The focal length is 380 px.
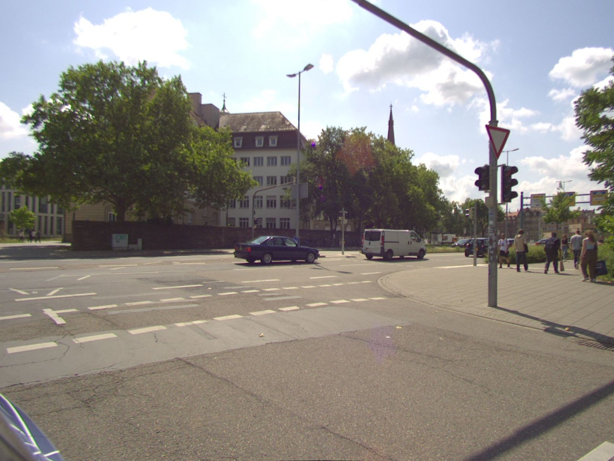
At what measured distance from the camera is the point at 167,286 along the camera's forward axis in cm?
1246

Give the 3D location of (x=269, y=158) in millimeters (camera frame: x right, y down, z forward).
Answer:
(-5921, -11390, 62221)

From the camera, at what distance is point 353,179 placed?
183ft

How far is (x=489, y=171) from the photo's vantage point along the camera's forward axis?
8500mm

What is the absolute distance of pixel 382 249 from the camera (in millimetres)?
23675

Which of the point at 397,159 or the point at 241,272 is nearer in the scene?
the point at 241,272

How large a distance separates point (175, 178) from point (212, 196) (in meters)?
5.29

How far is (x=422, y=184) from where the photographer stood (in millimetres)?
68492

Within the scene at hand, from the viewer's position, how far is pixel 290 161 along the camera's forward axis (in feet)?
202

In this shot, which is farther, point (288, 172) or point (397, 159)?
point (397, 159)

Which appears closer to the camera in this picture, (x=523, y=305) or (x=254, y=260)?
(x=523, y=305)

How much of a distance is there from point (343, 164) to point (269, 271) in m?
36.7

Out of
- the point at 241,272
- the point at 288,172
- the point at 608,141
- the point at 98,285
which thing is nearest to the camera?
the point at 98,285

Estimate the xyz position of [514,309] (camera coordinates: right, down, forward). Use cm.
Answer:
(504, 185, 906)

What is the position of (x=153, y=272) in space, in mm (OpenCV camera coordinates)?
(-6343, 1715, 16211)

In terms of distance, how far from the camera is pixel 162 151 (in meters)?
40.0

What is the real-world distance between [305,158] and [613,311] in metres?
57.5

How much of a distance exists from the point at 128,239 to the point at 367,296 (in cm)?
2824

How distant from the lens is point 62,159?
2968cm

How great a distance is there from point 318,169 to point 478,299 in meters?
44.9

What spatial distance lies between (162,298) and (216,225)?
55.0 m

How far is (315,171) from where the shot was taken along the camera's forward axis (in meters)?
52.0

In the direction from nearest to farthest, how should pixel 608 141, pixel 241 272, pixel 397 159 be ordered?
pixel 241 272 < pixel 608 141 < pixel 397 159
